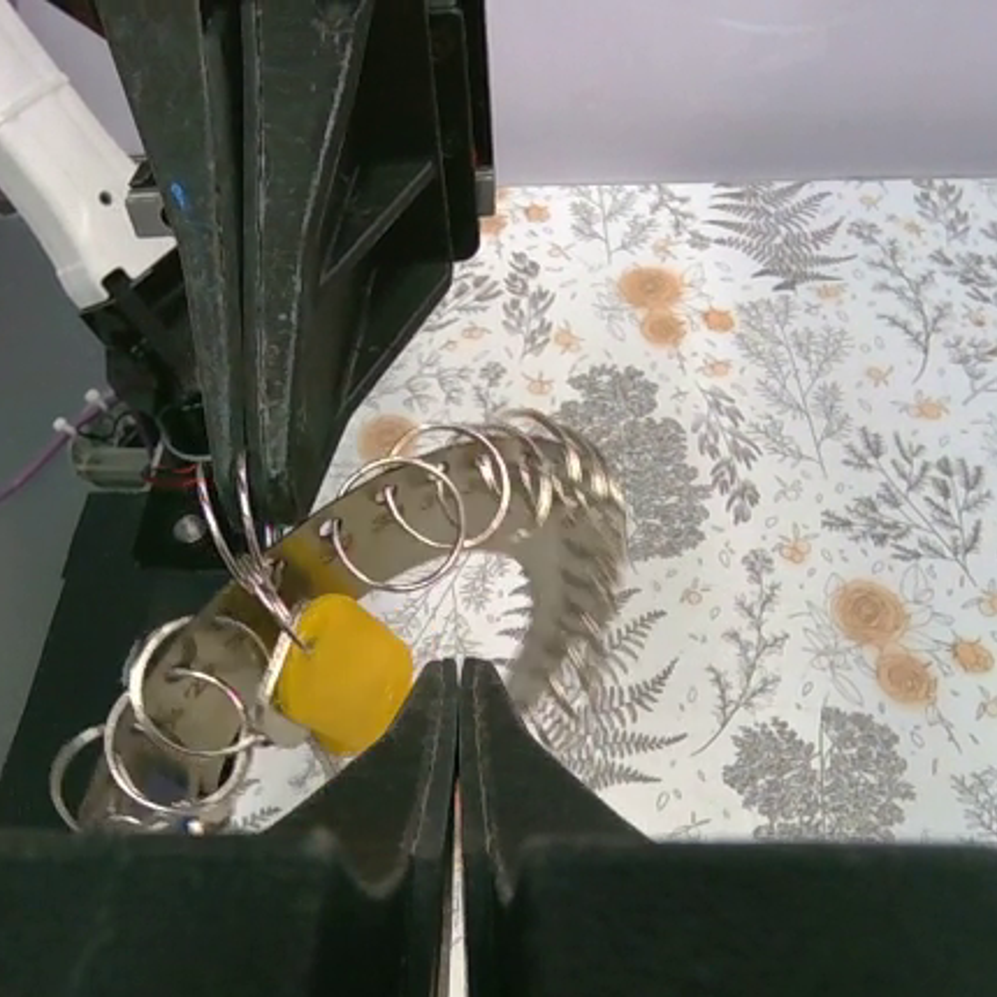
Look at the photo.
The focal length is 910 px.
**Question:** Figure out whether the yellow tag @ x=341, y=689 lies left or right of the hand. Answer in a sentence.
**Answer:** I'm going with left.

